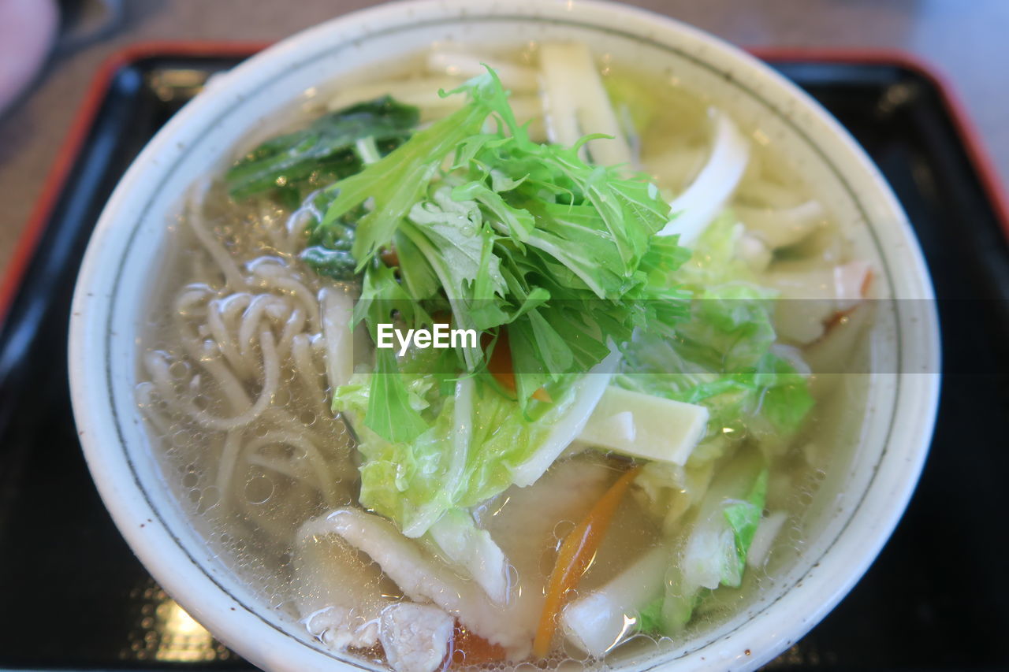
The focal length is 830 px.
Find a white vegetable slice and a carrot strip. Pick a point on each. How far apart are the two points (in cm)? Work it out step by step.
White vegetable slice: at (569, 421), depth ≈ 19.6 cm
Carrot strip: at (577, 559), depth ≈ 20.2 cm
Difference across the image ≈ 3.4 cm
Depth difference = 20.2 - 19.6 = 0.6 cm
Distance = sqrt(difference across the image^2 + depth difference^2) = sqrt(3.4^2 + 0.6^2) = 3.5 cm
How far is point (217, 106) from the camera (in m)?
0.243
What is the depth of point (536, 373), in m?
0.192
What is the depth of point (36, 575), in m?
0.225
